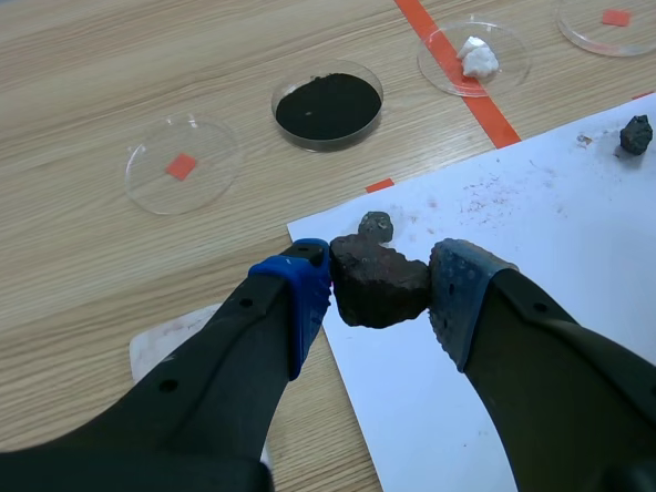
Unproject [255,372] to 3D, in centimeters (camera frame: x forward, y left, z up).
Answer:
(9.8, 1.6, -2.9)

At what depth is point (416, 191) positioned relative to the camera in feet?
1.01

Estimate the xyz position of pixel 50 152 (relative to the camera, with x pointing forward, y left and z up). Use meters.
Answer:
(0.367, 0.230, 0.078)

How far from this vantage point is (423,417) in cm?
23.4

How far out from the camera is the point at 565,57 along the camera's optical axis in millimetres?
356

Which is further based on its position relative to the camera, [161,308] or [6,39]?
[6,39]

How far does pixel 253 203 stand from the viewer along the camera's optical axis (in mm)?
318

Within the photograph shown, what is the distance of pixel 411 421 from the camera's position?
0.23 m

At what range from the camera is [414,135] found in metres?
0.33

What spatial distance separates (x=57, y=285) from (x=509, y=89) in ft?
1.20

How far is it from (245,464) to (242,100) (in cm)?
35.9

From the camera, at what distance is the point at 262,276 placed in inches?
4.51

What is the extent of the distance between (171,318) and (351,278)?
188 millimetres

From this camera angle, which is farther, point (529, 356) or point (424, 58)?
point (424, 58)

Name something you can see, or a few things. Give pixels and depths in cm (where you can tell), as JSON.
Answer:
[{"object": "small dark mineral", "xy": [376, 223], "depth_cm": 27.9}, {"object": "white block", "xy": [165, 345]}, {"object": "white paper", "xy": [557, 275], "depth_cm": 26.5}]

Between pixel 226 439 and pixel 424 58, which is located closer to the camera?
pixel 226 439

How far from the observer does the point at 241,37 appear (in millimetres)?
413

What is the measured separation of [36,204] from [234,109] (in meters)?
0.17
